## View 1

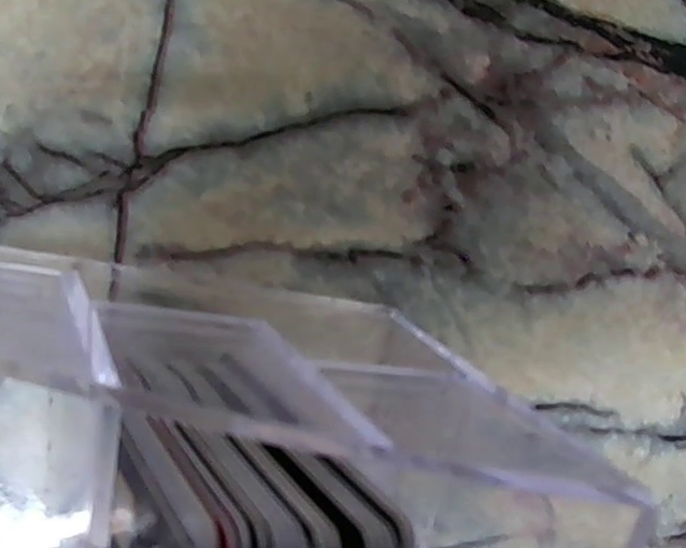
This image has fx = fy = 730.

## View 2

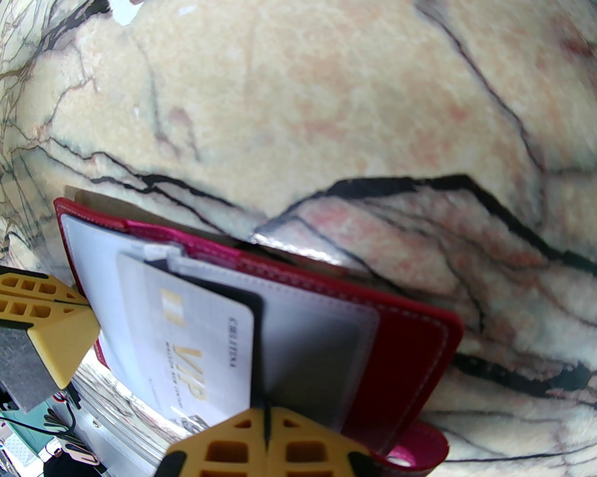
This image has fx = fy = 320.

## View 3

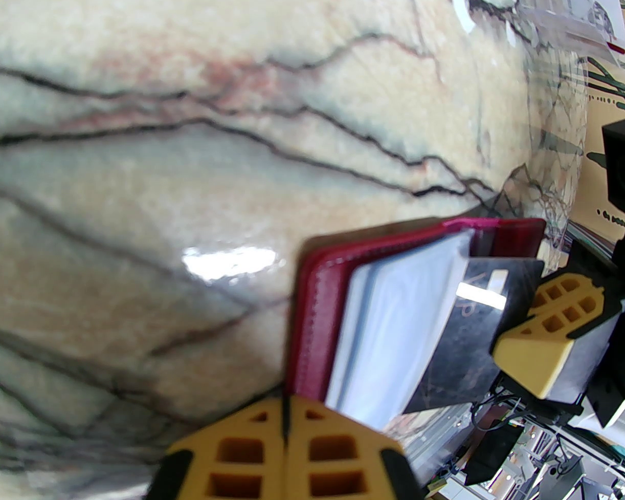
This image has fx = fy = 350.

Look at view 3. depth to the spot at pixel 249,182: 2.4 inches
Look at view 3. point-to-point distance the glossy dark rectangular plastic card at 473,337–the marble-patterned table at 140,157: 5.3 inches
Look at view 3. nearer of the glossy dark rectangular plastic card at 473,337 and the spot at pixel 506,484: the glossy dark rectangular plastic card at 473,337
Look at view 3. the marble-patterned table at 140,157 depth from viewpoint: 1.8 inches
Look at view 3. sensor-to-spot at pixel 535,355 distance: 4.7 inches
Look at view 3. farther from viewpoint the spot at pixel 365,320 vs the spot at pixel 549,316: the spot at pixel 549,316
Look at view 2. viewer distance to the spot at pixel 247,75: 2.6 inches
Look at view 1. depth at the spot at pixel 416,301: 5.4 inches
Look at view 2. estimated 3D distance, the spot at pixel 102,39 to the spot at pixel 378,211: 4.3 inches
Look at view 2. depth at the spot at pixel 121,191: 3.9 inches
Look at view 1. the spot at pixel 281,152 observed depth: 5.0 inches
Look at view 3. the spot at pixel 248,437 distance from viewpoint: 2.7 inches
